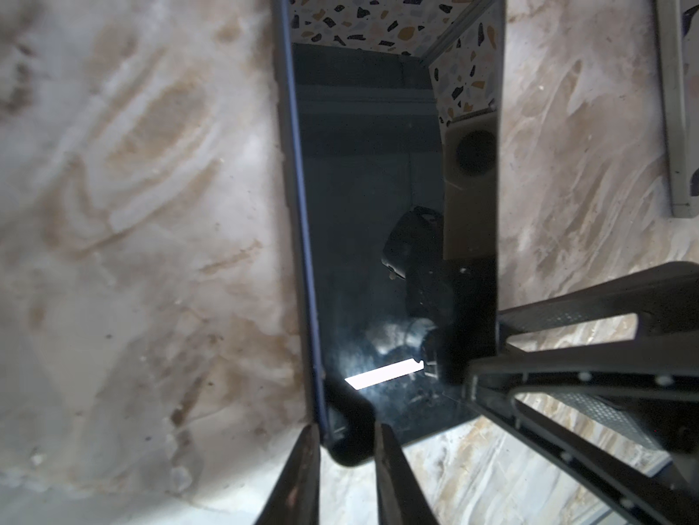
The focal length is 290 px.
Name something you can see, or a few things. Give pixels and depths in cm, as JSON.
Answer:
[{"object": "phone", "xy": [367, 182], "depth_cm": 10.0}]

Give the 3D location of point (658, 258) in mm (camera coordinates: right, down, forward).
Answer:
(194, -2, 186)

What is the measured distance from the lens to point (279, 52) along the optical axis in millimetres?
85

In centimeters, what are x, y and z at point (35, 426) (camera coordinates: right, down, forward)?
(-8.1, 4.0, 7.4)

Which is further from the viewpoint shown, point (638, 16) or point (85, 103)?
point (638, 16)

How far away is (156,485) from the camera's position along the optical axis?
8.7 cm

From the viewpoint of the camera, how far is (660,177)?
173 millimetres

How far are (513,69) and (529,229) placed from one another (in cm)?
6.2

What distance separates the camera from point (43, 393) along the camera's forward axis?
0.07m

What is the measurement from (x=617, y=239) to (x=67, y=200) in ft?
0.77

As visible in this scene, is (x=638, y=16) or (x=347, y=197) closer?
(x=347, y=197)

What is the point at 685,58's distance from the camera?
14.8 cm

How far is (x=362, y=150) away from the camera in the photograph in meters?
0.10

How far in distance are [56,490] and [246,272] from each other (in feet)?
0.24

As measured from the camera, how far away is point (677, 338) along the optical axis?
0.238 ft

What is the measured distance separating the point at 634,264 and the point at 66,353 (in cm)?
26.4

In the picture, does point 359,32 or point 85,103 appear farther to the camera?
point 359,32

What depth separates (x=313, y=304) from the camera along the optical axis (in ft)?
0.32
